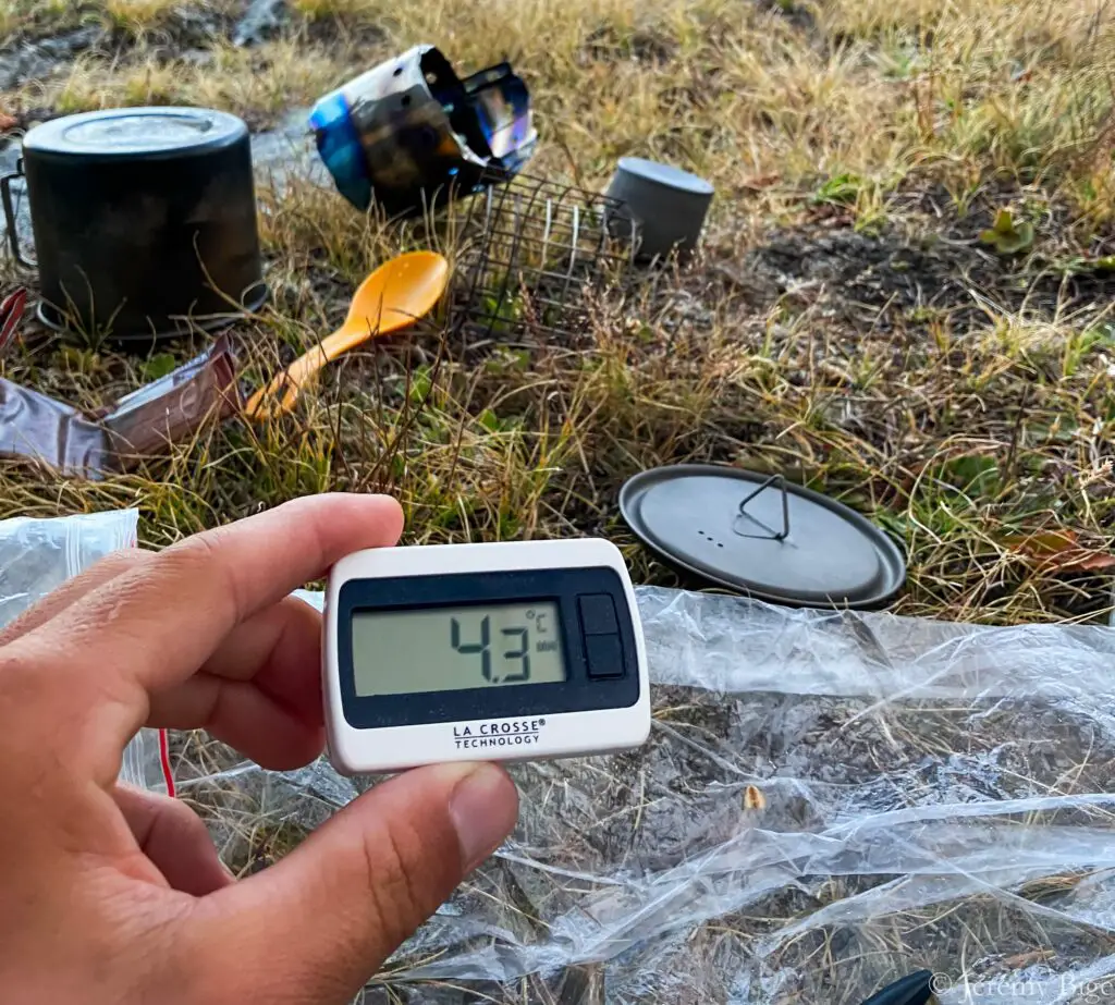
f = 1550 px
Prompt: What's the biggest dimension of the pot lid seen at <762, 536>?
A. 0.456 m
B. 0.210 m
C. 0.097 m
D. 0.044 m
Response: C

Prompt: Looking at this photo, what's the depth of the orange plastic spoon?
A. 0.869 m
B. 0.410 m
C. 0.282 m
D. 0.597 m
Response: D

